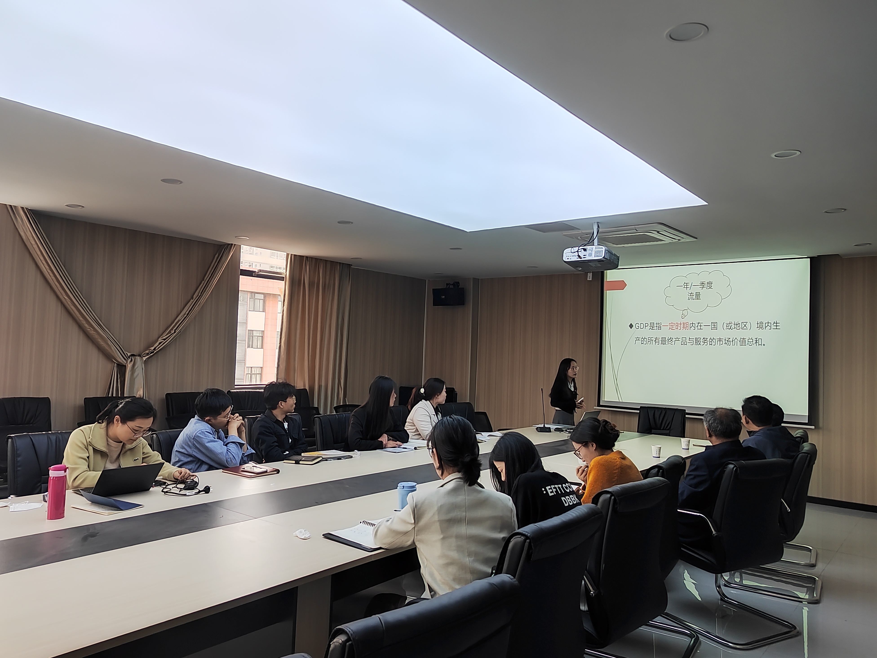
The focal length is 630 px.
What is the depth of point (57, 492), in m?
2.636
